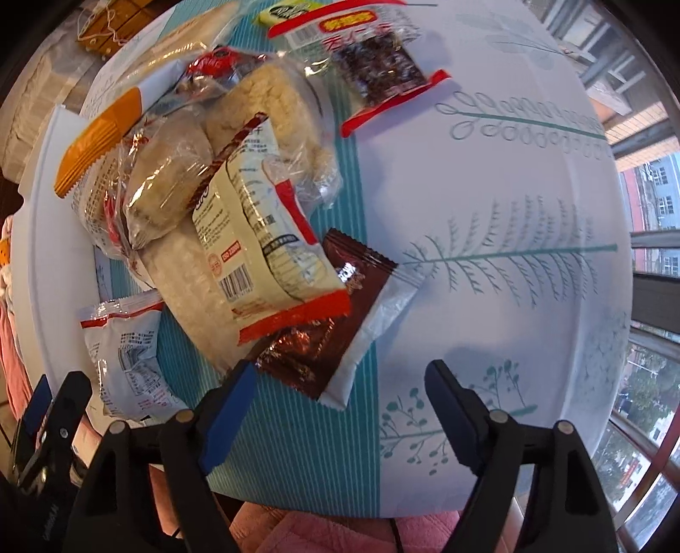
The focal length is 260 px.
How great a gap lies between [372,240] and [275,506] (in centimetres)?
26.1

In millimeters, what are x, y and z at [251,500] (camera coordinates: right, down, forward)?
(-93, 214, 193)

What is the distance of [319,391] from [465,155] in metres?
0.168

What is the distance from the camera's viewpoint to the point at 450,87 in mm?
126

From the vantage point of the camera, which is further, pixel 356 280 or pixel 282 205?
pixel 356 280

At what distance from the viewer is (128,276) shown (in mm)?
188

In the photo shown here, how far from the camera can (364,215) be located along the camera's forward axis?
147 millimetres

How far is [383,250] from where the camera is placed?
0.147 metres

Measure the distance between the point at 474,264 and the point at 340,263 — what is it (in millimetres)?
79

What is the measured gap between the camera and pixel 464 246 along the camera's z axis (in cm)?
13.9

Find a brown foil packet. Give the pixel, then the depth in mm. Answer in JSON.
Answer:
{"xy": [327, 340], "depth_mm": 140}

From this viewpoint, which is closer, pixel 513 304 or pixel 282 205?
pixel 282 205

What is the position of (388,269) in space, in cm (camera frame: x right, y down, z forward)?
(2.5, -1.2, 13.7)

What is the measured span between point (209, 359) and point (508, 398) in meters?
0.209

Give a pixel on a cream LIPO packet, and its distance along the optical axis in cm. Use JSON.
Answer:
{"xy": [264, 246], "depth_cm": 10.6}

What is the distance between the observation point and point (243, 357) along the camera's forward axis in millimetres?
152

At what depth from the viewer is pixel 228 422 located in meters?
0.083

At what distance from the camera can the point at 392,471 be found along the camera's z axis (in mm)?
162
